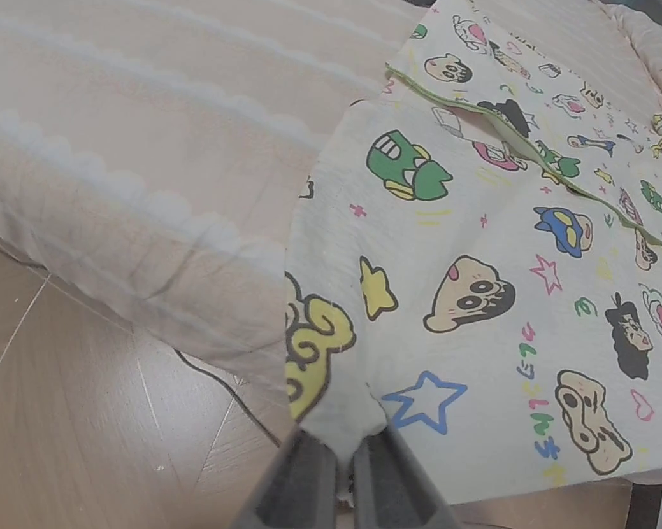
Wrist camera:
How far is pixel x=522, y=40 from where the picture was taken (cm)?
31.4 cm.
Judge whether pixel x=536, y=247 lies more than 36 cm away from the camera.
No.
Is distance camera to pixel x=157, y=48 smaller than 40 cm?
Yes.
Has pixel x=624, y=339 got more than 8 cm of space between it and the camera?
Yes.
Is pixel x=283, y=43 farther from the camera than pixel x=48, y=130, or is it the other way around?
Pixel x=283, y=43.
